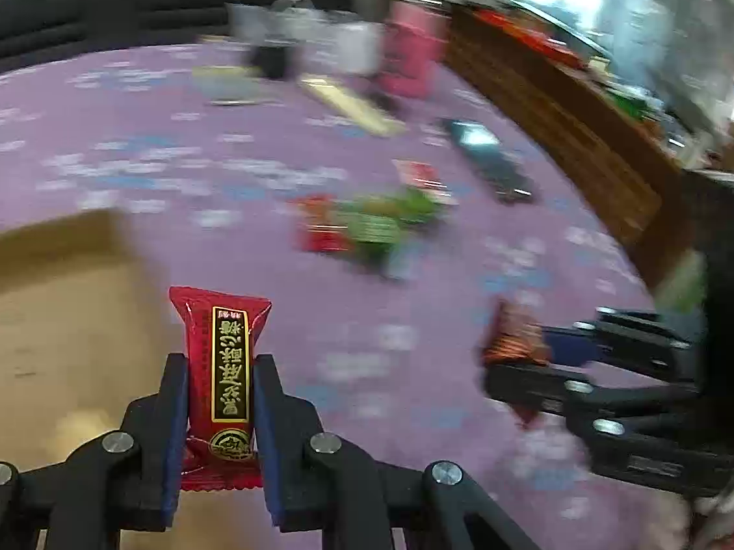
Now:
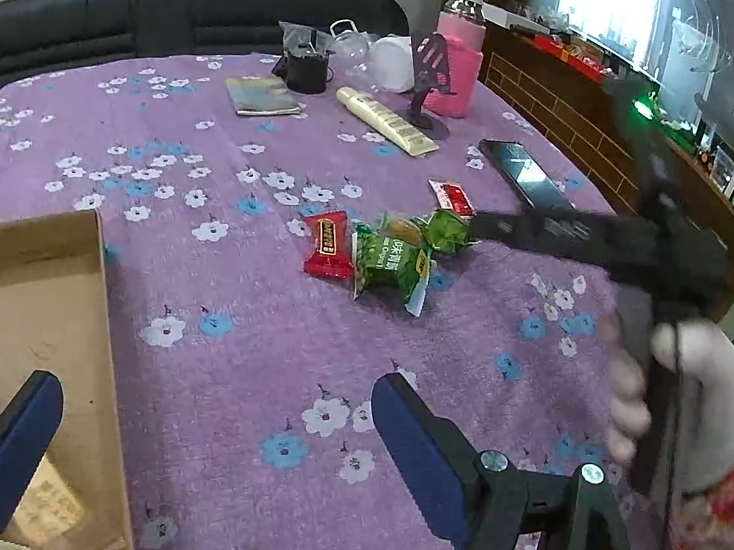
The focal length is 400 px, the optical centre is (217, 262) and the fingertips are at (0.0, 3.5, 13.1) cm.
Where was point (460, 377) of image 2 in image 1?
[440, 327]
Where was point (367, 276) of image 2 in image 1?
[355, 248]
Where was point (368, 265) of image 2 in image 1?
[355, 239]
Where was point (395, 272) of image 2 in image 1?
[380, 243]
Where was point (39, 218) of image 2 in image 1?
[59, 218]
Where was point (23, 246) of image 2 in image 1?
[40, 247]
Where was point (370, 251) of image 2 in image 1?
[355, 227]
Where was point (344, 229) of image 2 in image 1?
[330, 208]
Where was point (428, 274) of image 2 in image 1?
[404, 243]
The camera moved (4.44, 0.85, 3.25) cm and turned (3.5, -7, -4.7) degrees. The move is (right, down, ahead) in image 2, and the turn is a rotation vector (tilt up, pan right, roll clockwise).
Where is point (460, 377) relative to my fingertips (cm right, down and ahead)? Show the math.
Match in image 1: (440, 327)
Lens distortion: too large to triangulate
Estimated depth ~ 20.8 cm
Right of the camera ~ 15.1 cm
Down from the camera ~ 7.1 cm
Offset = (right, down, depth) - fingertips = (15.1, 7.1, 20.8) - (0.0, 3.5, 13.1) = (15.1, 3.6, 7.7) cm
Between the fingers? no
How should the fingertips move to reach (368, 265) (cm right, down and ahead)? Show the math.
Match in image 1: (355, 239)
Lens distortion: small
With the camera's turn undone = (355, 239) rotated by (-3.5, 7, 4.7) degrees = (413, 277)
Shift in x = 413 - 368 = 45 px
Pixels from centre = 413 - 217 = 196 px
Depth = (focal length * move right - pixels from centre * move ahead) / shift = (400 * 4.44 - 196 * 3.25) / 45 = (1776 - 637) / 45 = 1139 / 45 = 25.3 cm
Right of the camera ~ 10.0 cm
Down from the camera ~ 0.2 cm
Offset = (right, down, depth) - fingertips = (10.0, 0.2, 25.3) - (0.0, 3.5, 13.1) = (10.0, -3.3, 12.2) cm
Between the fingers? no
